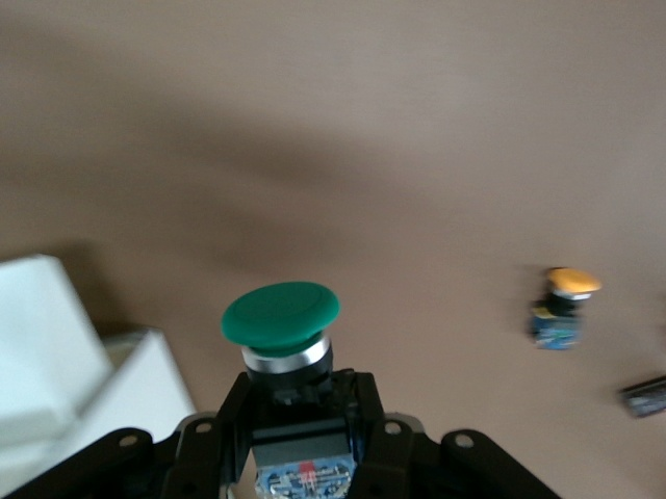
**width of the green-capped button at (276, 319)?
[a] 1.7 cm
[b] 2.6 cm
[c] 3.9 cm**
c

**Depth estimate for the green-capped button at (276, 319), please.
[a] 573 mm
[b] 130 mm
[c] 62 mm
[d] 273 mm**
b

